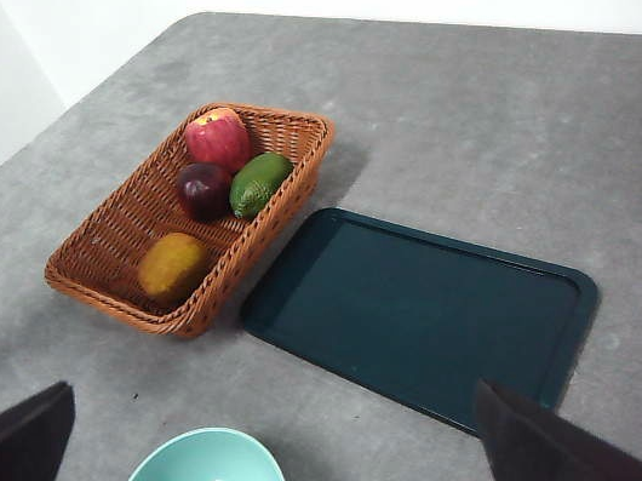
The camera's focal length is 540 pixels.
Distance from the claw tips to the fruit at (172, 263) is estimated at 39.0 cm.
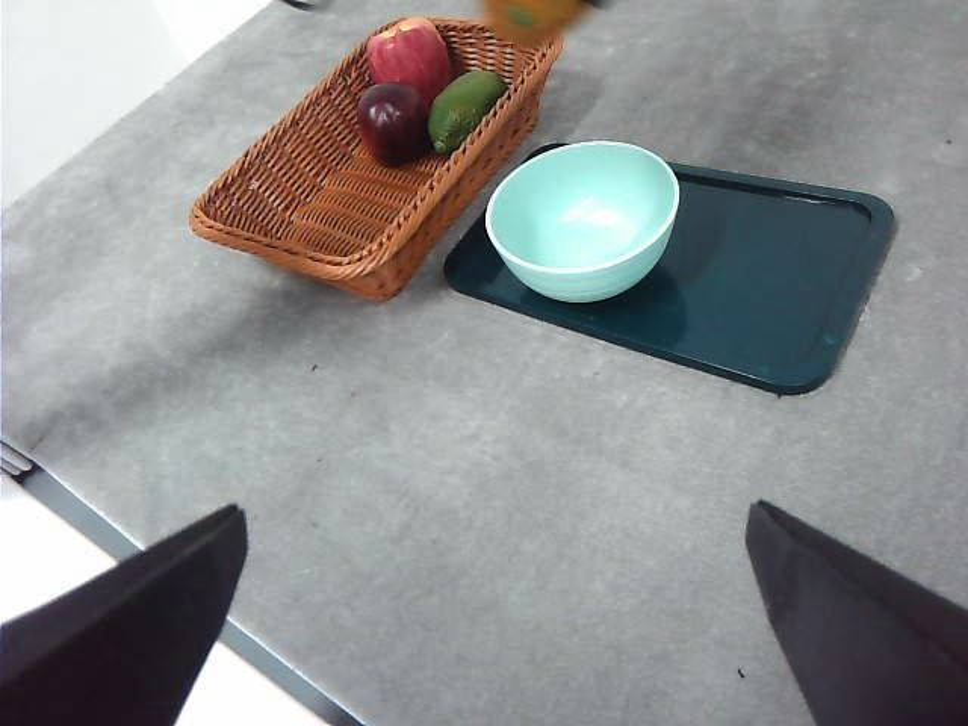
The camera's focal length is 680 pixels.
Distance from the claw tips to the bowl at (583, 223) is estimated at 37.6 cm.
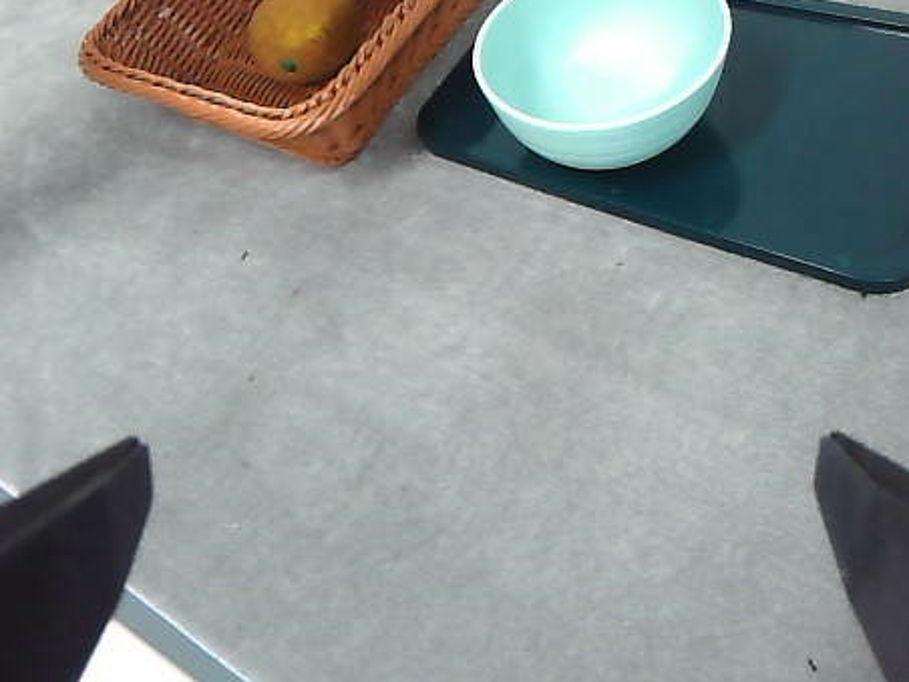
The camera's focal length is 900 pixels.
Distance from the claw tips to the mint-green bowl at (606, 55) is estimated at 37.7 cm.
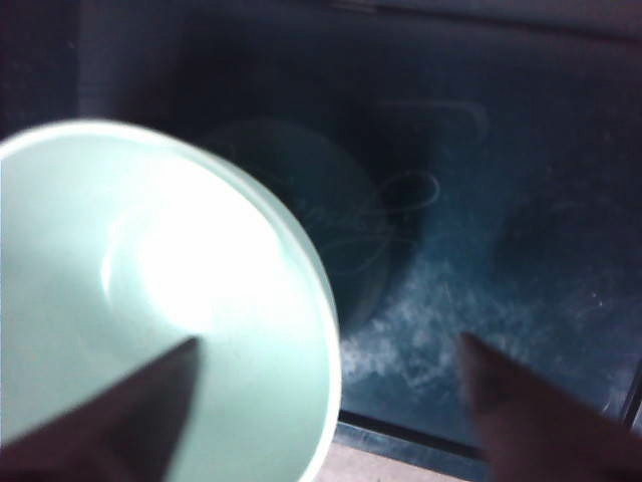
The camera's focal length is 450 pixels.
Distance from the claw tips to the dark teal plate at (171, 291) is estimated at 7.0 cm.
